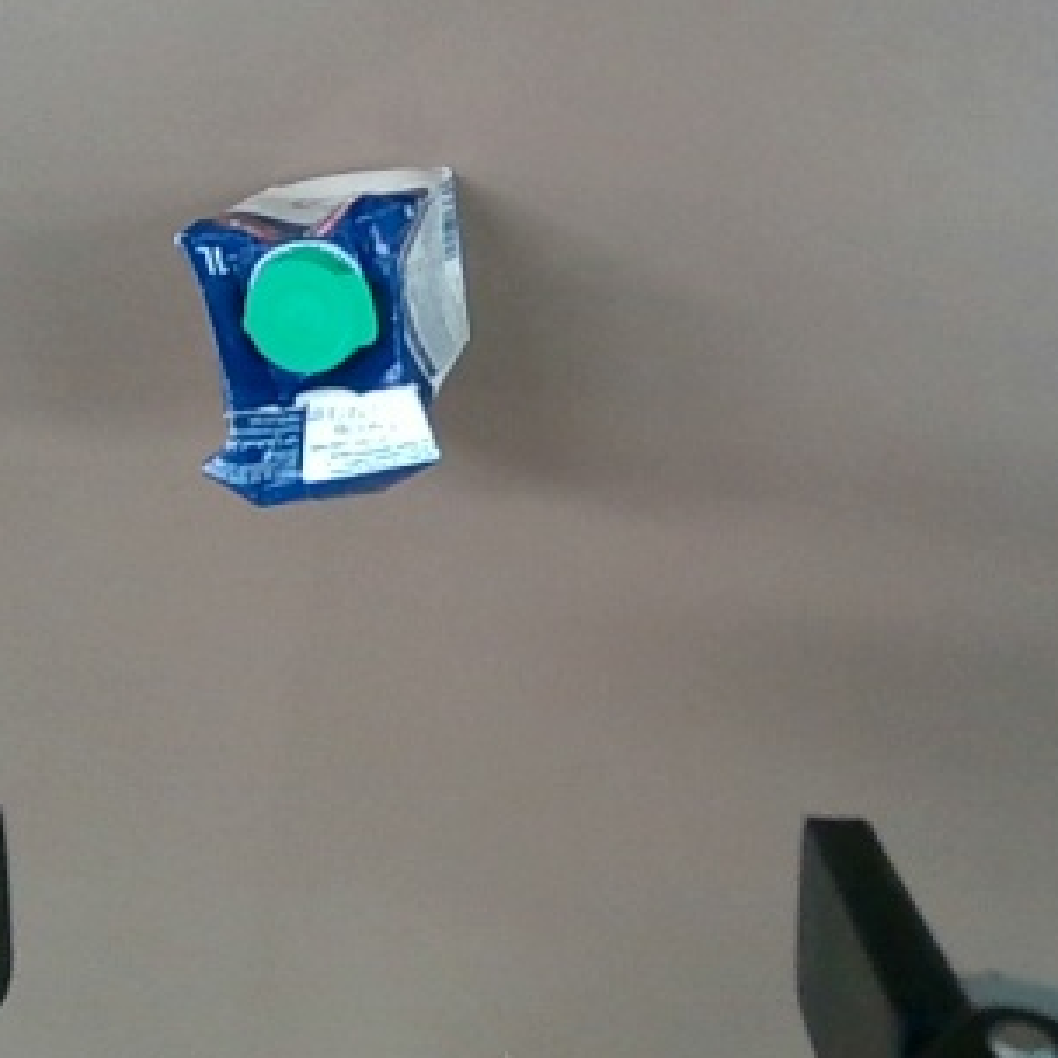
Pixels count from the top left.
Operator: Does a 6 cm opening suffice to grasp the green cap at pixel 308,318 across its width? Return JSON.
Robot: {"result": true}
